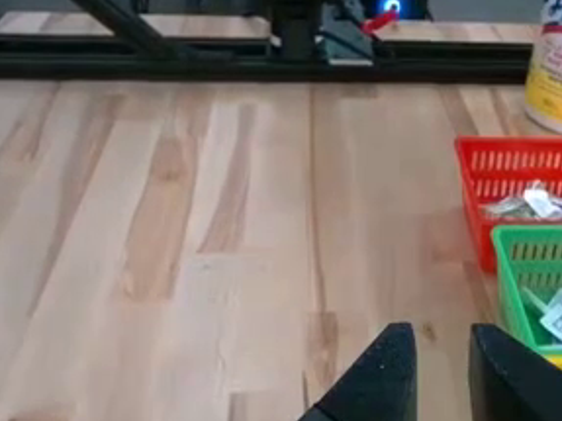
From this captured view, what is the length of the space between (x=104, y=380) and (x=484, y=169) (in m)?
0.324

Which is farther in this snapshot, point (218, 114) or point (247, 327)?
point (218, 114)

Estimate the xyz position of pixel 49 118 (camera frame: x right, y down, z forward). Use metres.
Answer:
(-0.213, -0.086, 0.658)

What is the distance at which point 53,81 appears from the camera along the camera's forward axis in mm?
719

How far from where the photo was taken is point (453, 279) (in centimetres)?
45.4

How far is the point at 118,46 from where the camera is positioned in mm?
742

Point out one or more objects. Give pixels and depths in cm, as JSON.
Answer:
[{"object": "red basket", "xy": [535, 204], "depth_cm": 47.8}]

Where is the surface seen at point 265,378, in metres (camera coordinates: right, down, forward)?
(-0.008, 0.103, 0.391)

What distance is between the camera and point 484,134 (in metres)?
0.618

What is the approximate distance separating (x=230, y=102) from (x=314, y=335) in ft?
1.081

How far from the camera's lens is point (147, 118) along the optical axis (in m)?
0.653

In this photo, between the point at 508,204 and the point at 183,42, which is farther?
the point at 183,42

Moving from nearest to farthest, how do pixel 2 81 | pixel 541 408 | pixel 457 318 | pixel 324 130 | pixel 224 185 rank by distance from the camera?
1. pixel 541 408
2. pixel 457 318
3. pixel 224 185
4. pixel 324 130
5. pixel 2 81

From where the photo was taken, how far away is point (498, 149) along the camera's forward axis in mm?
503

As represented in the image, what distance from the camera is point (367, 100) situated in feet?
2.225

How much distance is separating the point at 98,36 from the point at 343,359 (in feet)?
1.689

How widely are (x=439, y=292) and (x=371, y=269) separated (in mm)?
54

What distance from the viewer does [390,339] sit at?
0.096 meters
